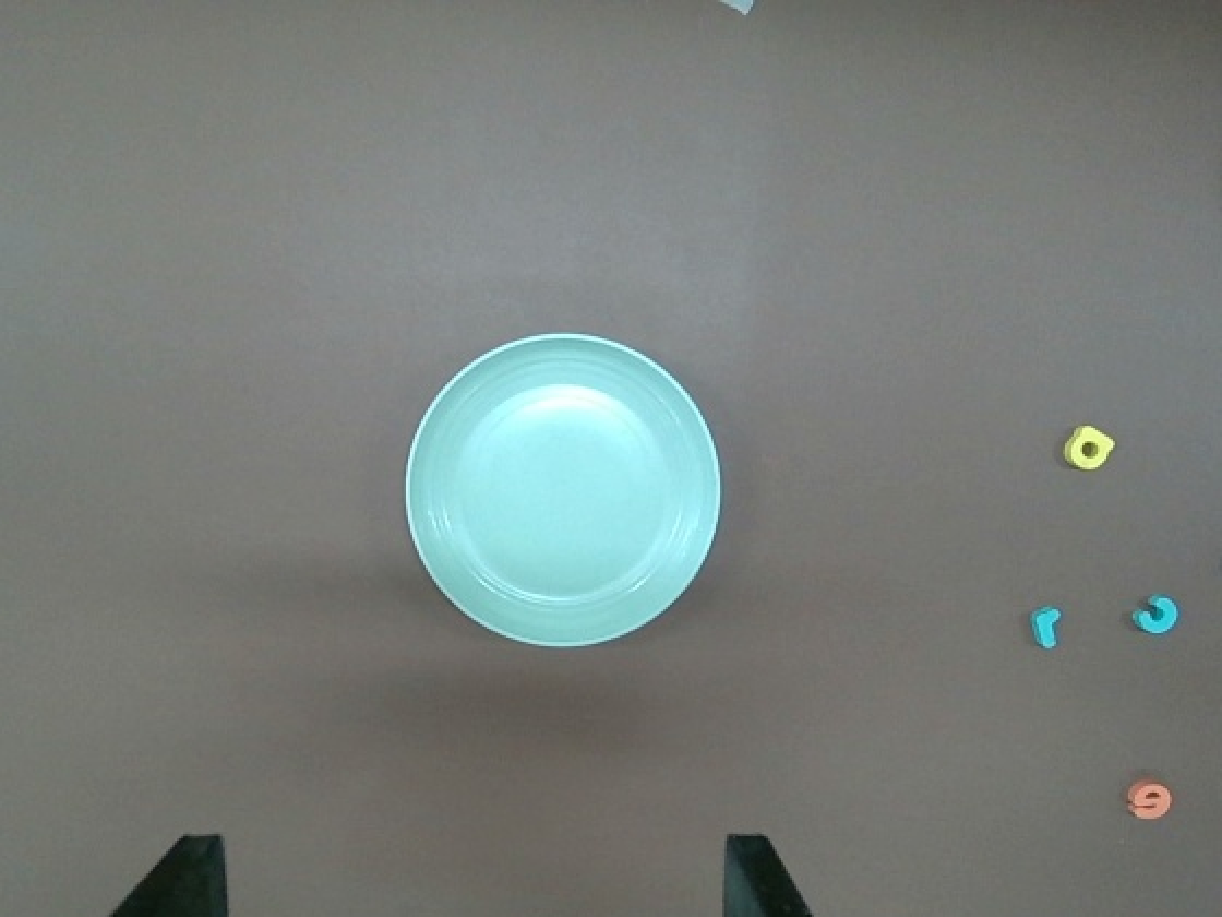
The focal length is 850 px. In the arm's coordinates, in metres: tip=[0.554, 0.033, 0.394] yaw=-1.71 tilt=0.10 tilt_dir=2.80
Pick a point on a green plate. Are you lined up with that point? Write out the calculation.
Green plate: at (564, 490)
Spot straight below the gripper: (526, 518)
Error right in the image ≈ 0.025 m
Error up in the image ≈ 0.018 m
Image right, in the arm's axes = (cos(yaw), sin(yaw)) = (cos(-1.71), sin(-1.71)) = (-0.139, -0.990)
Image up, in the arm's axes = (-sin(yaw), cos(yaw)) = (0.990, -0.139)
Move = error right × image right + error up × image up = 0.025 × (-0.139, -0.990) + 0.018 × (0.990, -0.139) = (0.014, -0.027) m
Target = tip + move = (0.554, 0.033) + (0.014, -0.027) = (0.568, 0.006) m
Distance to move = √(0.014² + (-0.027)²) = 0.030 m
Lined up (within 0.02 m)? 0.030 ≥ 0.02, so no
